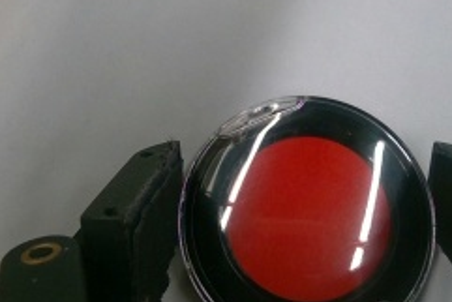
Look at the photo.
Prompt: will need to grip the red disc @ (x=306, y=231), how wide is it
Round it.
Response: 0.03 m

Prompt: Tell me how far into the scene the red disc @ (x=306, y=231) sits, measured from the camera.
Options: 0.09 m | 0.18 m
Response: 0.09 m

